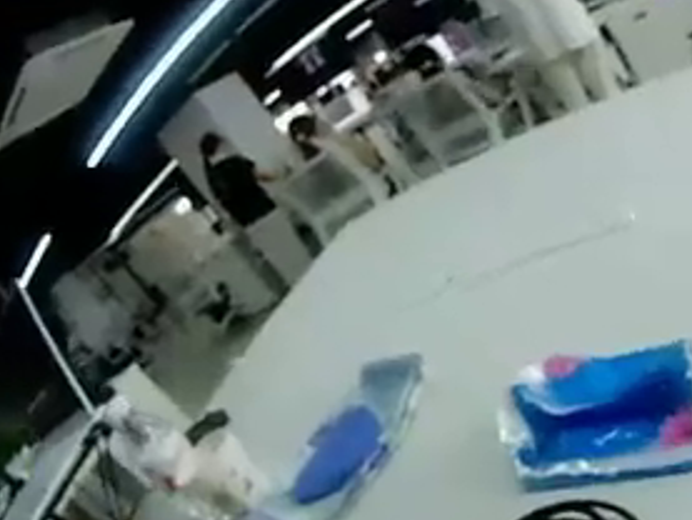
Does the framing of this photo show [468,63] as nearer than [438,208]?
No

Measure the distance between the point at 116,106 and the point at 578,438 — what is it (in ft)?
15.932

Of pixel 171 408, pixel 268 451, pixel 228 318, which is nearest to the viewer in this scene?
pixel 268 451

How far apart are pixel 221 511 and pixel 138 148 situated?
521.8cm

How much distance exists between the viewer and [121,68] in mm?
3787

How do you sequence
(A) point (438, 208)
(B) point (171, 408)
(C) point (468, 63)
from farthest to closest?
(C) point (468, 63) → (B) point (171, 408) → (A) point (438, 208)

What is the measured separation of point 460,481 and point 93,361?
17.735 ft

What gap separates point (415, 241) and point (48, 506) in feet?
2.341

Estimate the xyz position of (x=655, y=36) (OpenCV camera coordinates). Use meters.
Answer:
(1.712, -1.449, 2.560)

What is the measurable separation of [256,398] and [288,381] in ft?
0.237

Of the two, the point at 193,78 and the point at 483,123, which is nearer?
the point at 483,123

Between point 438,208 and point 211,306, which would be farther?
point 211,306

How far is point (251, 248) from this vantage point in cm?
434.0

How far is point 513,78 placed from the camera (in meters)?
3.112

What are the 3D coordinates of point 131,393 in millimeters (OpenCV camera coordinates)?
(-929, 518, 2077)

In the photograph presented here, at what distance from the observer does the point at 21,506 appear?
0.701 meters

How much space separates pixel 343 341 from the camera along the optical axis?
0.726 meters

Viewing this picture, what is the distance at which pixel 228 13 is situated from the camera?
447.8 cm

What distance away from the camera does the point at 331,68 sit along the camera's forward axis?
371.7 centimetres

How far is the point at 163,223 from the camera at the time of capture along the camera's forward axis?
503.9 cm

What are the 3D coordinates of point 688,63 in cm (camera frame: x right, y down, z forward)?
(194.2, -132.5, 256.4)

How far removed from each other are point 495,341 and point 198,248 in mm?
4834

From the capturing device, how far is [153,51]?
393.3cm
